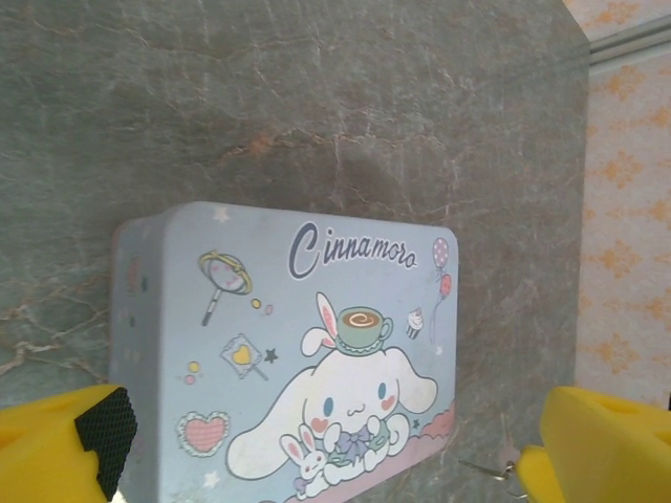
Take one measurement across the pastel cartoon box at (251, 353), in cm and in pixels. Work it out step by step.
Actual size ≈ 18.0 cm
Edges: (111, 351), (454, 358)
Size in pixels = √((454 − 111)² + (358 − 351)²) = 343 px
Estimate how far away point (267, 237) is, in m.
0.156
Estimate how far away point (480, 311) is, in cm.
41.1
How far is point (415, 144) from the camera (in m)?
0.340
